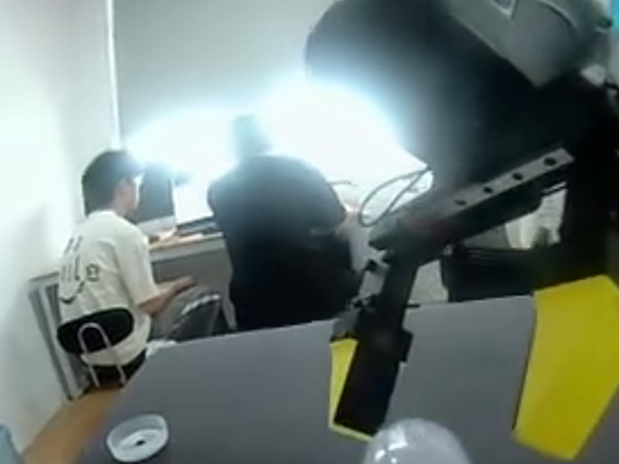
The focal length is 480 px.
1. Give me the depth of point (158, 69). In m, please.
2.76
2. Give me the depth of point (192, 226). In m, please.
2.47
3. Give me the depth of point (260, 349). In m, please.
0.59
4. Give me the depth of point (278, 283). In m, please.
1.74
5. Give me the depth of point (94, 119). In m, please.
2.85
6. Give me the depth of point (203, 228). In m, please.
2.38
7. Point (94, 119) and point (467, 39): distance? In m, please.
3.15
